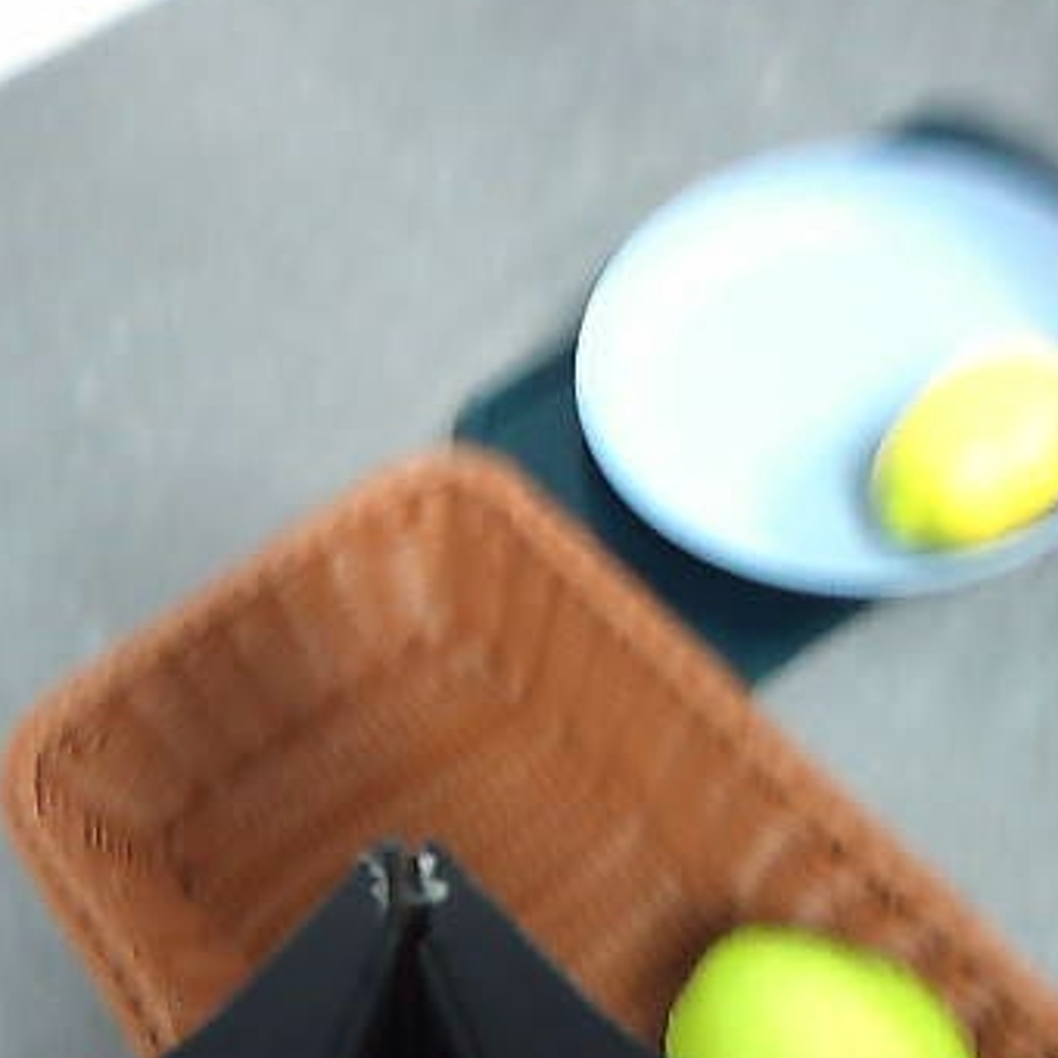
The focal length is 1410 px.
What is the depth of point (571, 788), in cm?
46.9
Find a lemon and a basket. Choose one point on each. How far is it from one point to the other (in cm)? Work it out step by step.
Lemon: at (981, 446), depth ≈ 45.5 cm
Basket: at (415, 701), depth ≈ 49.6 cm
Difference in the image plane ≈ 20.0 cm
Depth difference = 49.6 - 45.5 = 4.1 cm
Total distance = √(difference in the image plane² + depth difference²) = √(20.0² + 4.1²) = 20.4 cm
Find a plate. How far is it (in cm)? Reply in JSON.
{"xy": [788, 325], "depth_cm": 56.7}
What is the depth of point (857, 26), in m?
0.66
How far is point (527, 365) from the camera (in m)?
0.58
